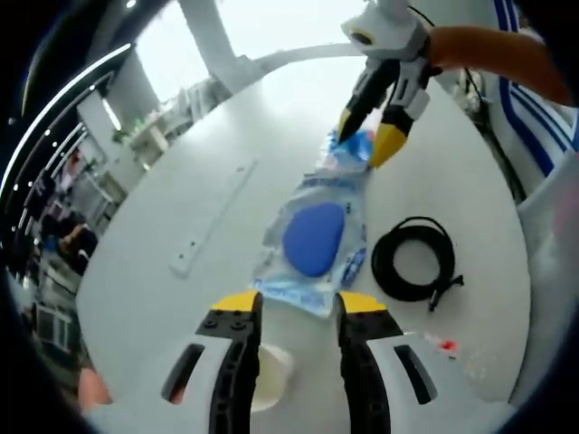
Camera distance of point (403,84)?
5.1 in
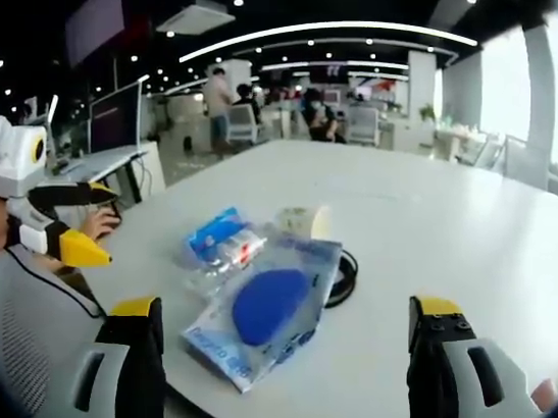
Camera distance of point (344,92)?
112.7 in
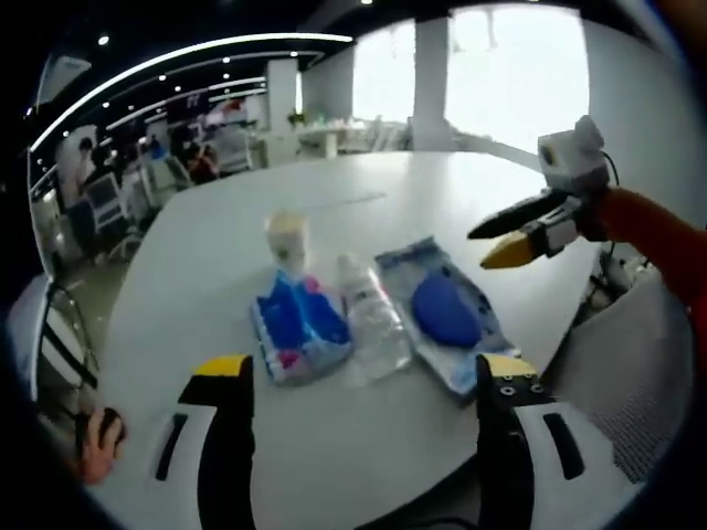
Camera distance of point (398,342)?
9.3 in
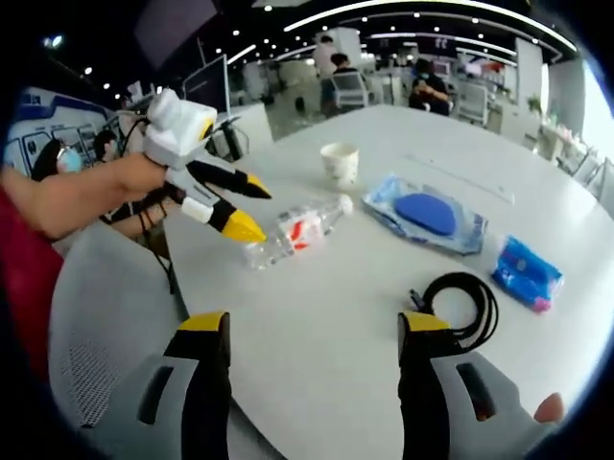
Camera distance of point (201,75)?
21.7 in
